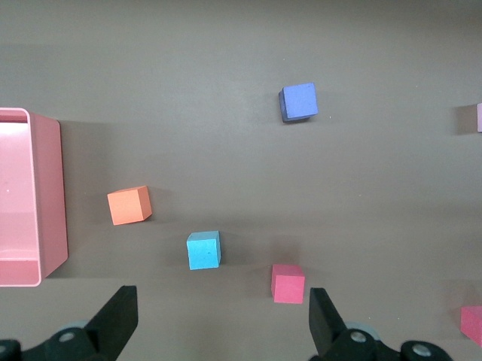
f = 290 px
Q: Depth reading at the blue block located at (203, 244)?
[a] 57.0 centimetres [b] 37.6 centimetres
A: [a]
Q: Relative to the gripper, how far over to the left or right is the resting block located at (287, 276)?
[a] 9.8 centimetres to the left [b] 9.8 centimetres to the right
A: [b]
Q: Is the blue block located at (203, 244) within 5 centimetres of the gripper's line of approach?
[a] No [b] Yes
A: [a]
Q: How much more must the gripper move forward for its fingers to be level with the resting block located at (287, 276)?
[a] 240.7 centimetres [b] 133.1 centimetres [c] 73.6 centimetres [d] 40.7 centimetres
A: [d]
